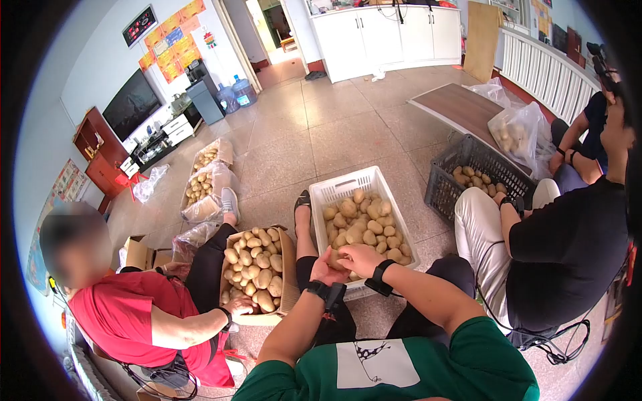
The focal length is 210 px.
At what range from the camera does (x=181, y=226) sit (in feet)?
5.025

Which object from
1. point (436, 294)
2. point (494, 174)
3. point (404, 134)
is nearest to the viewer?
point (436, 294)

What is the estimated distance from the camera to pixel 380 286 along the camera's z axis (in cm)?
44.1

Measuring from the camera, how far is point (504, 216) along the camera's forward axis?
18.10 inches

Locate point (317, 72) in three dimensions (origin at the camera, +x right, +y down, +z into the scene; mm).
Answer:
(-168, -1952, 2881)

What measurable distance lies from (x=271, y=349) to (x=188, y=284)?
56.6cm

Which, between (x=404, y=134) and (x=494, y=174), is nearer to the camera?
(x=494, y=174)

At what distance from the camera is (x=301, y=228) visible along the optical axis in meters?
0.961

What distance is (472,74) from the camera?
2267 mm

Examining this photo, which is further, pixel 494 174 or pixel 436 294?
pixel 494 174

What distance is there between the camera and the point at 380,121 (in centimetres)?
164.4

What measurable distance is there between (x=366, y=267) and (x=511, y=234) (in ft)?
1.277

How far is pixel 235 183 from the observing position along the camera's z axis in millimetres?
1479

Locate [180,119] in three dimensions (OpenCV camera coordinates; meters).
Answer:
(-2.477, -1.266, 2.639)

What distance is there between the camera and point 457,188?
29.59 inches

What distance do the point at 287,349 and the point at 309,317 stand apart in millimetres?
90

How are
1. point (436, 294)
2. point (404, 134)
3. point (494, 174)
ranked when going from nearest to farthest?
point (436, 294), point (494, 174), point (404, 134)

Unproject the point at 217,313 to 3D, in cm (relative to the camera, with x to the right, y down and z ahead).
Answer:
(-37.4, 39.8, 53.7)

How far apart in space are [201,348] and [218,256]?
0.431 m

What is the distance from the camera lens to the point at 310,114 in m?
2.044

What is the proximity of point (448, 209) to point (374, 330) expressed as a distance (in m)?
0.658

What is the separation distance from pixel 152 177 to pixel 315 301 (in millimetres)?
3302
